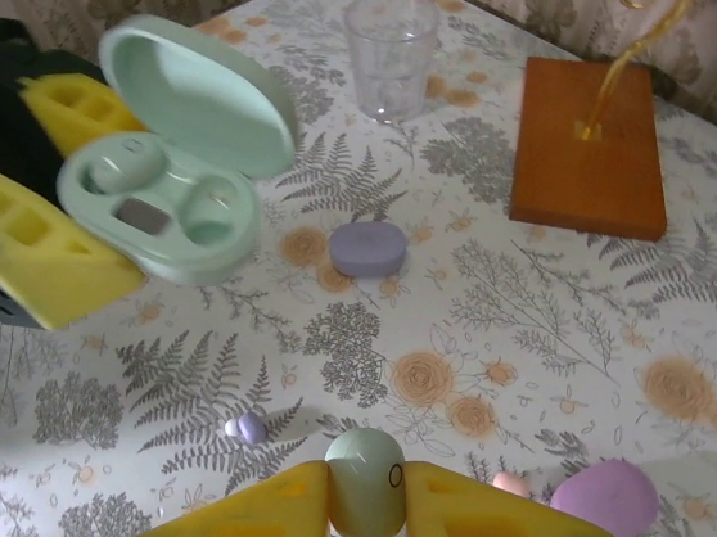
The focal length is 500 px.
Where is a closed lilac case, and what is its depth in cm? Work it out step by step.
Position in the image: (368, 248)
Endpoints: (329, 249), (406, 249)
Size in pixels = 406 - 329 = 77 px
Actual size ≈ 5.8 cm
Depth = focal length × actual size / size in pixels = 500 × 5.8 / 77 = 37.7 cm
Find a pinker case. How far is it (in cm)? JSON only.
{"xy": [604, 499], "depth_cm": 27.8}
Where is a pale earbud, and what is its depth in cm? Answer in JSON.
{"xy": [365, 477], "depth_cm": 8.6}
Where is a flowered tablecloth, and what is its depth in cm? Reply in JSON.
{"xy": [522, 308], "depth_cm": 37.6}
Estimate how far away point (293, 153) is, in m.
0.141
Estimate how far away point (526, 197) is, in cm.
41.5
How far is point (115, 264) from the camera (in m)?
0.142
